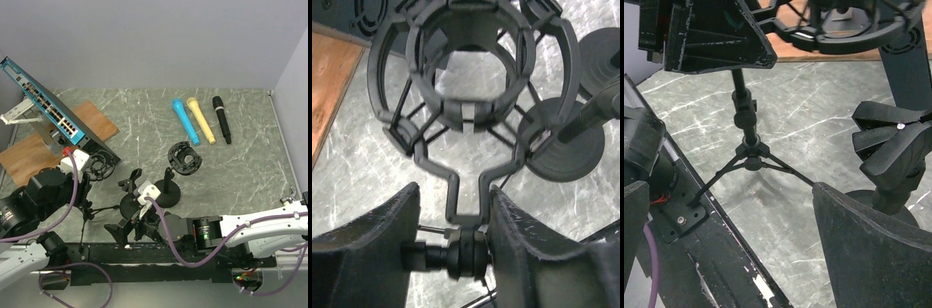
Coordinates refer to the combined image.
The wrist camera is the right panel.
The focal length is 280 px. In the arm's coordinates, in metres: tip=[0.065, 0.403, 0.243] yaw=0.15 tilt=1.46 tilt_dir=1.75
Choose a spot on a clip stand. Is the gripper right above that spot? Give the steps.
Clip stand: at (912, 138)
Where the gripper would land: (786, 270)
Gap right in the picture ≈ 0.098 m
Gap up in the picture ≈ 0.022 m
Picture right, in the arm's axes = (cos(yaw), sin(yaw)) = (cos(0.15), sin(0.15)) = (0.989, 0.149)
Picture up, in the arm's axes = (-sin(yaw), cos(yaw)) = (-0.149, 0.989)
Move = gap right · picture right + gap up · picture up = 0.098 · (0.989, 0.149) + 0.022 · (-0.149, 0.989) = (0.094, 0.036) m
New position = tip + move = (0.065, 0.403) + (0.094, 0.036) = (0.159, 0.439) m
Length of the move = √(0.094² + 0.036²) = 0.101 m
Lined up (within 0.02 m)? 0.101 ≥ 0.02, so no
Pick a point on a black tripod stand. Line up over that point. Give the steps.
Black tripod stand: at (748, 151)
Where the gripper would land: (786, 270)
Gap right in the picture ≈ -0.027 m
Gap up in the picture ≈ 0.131 m
Picture right, in the arm's axes = (cos(yaw), sin(yaw)) = (cos(0.15), sin(0.15)) = (0.989, 0.149)
Picture up, in the arm's axes = (-sin(yaw), cos(yaw)) = (-0.149, 0.989)
Move = gap right · picture right + gap up · picture up = -0.027 · (0.989, 0.149) + 0.131 · (-0.149, 0.989) = (-0.046, 0.126) m
New position = tip + move = (0.065, 0.403) + (-0.046, 0.126) = (0.019, 0.529) m
Length of the move = √((-0.046)² + 0.126²) = 0.134 m
Lined up already (within 0.02 m)? 0.134 ≥ 0.02, so no
